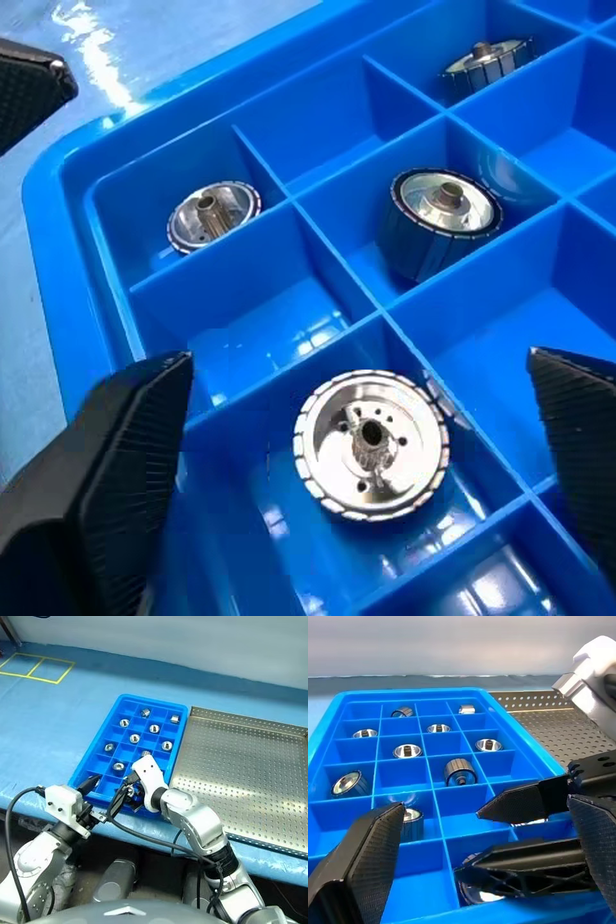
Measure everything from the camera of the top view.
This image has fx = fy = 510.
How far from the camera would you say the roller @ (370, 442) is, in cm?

The camera sees the roller @ (370, 442) at a depth of 12.1 cm.

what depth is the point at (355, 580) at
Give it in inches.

Measured from the camera, the point at (355, 580) is 4.9 in away.

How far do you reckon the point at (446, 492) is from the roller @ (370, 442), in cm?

The point at (446, 492) and the roller @ (370, 442) are 2.7 cm apart.

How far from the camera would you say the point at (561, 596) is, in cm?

The depth of the point at (561, 596) is 10.5 cm.

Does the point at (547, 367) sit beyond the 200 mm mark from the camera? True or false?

false

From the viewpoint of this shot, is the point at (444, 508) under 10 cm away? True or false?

false

